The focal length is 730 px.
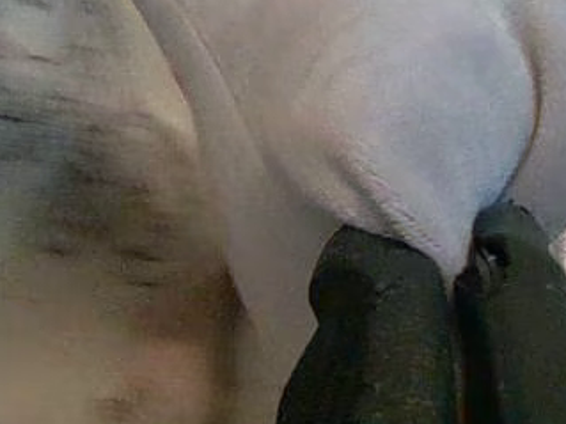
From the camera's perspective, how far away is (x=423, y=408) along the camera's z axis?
61 mm

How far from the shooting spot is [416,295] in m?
0.072

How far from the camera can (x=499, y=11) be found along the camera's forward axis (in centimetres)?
11.6

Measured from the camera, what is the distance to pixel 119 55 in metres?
0.283

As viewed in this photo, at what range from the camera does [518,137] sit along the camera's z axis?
0.102 meters

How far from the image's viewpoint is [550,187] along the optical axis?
0.347 feet

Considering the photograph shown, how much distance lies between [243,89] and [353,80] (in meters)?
0.048

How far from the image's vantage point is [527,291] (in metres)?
0.071

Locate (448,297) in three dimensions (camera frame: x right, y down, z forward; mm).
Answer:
(17, 9, 75)

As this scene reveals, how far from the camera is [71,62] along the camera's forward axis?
0.824 feet

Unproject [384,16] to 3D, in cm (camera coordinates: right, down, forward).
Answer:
(1.5, -3.0, 10.9)

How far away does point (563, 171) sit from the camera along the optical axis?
10.6 centimetres

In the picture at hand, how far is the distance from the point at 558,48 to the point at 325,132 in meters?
0.050

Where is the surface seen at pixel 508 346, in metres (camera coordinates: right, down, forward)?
(0.021, 0.012, 0.065)
